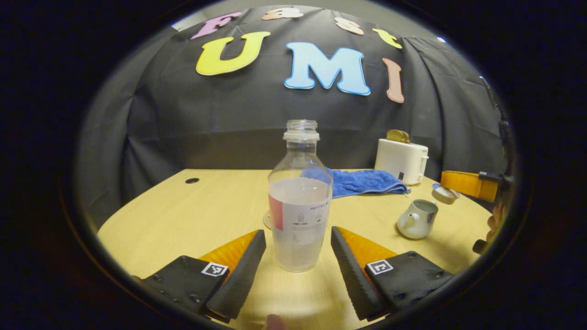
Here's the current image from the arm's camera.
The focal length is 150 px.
How much distance separates the camera from the wooden table at (183, 220)? Round it. Answer in a sentence. -> The wooden table at (183, 220) has a depth from the camera of 23 cm.
How much distance separates the camera from the surface at (316, 199)? Round it. Answer in a sentence. -> The surface at (316, 199) has a depth from the camera of 11 cm.
How much distance separates the camera from the surface at (267, 170)? Round it. Answer in a sentence. -> The surface at (267, 170) has a depth from the camera of 60 cm.
How much distance separates the camera from the surface at (315, 250)? Round it. Answer in a sentence. -> The surface at (315, 250) has a depth from the camera of 14 cm.
How much distance separates the camera from the surface at (313, 252)? Round it. Answer in a sentence. -> The surface at (313, 252) has a depth from the camera of 14 cm.
How much distance separates the camera from the surface at (235, 233)? Round it. Answer in a sentence. -> The surface at (235, 233) has a depth from the camera of 23 cm.
